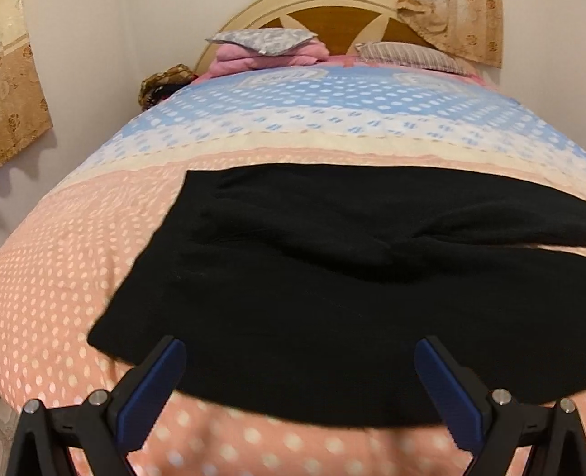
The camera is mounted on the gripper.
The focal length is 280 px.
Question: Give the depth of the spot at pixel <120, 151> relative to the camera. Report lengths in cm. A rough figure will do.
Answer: About 55 cm from the camera.

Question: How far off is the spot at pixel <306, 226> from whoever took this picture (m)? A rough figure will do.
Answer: 0.25 m.

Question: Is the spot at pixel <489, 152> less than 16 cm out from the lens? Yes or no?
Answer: No.

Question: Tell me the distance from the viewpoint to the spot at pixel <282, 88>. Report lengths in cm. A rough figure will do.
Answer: Somewhere near 76 cm.

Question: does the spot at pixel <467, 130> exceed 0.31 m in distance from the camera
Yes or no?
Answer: Yes.

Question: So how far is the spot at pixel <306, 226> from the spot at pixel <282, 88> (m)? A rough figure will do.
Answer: Straight line: 0.68 m.

